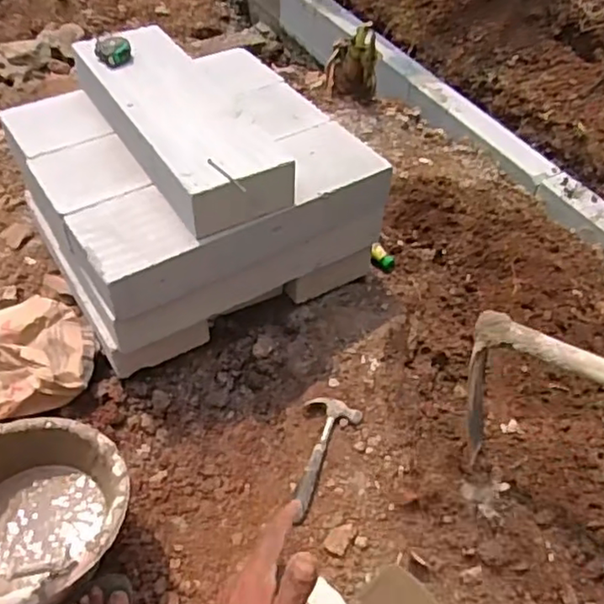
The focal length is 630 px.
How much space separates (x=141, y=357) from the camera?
49.17 inches

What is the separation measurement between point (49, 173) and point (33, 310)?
0.297m

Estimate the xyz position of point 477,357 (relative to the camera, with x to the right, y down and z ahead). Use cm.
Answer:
(31.6, 10.1, 113.6)

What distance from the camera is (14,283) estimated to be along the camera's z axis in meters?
1.491

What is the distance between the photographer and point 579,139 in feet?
7.384

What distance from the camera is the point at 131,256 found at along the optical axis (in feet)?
3.570

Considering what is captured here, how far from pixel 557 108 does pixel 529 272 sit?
36.90 inches

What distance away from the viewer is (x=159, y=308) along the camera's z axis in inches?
46.67

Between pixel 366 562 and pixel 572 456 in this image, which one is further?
pixel 572 456

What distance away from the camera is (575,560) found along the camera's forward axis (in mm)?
1266

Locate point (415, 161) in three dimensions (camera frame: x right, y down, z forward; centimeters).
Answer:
(33.5, -41.4, 186.6)

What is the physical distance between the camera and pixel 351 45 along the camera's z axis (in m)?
1.943

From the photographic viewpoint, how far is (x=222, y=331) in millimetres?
1405

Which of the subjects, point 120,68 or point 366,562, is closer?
point 366,562

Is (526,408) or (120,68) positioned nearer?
(120,68)

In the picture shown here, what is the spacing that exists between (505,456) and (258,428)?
55.0 cm

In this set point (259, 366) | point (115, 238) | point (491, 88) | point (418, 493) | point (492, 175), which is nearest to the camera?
point (115, 238)

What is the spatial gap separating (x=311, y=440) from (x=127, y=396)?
0.385m

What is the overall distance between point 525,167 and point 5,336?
160.7 centimetres

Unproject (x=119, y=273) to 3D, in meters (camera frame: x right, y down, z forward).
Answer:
(-0.308, -0.048, 1.067)

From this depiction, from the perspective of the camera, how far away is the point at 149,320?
1186 mm

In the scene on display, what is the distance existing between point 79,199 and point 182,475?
559mm

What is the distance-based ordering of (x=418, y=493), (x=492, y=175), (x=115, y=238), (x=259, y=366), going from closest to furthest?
(x=115, y=238)
(x=418, y=493)
(x=259, y=366)
(x=492, y=175)
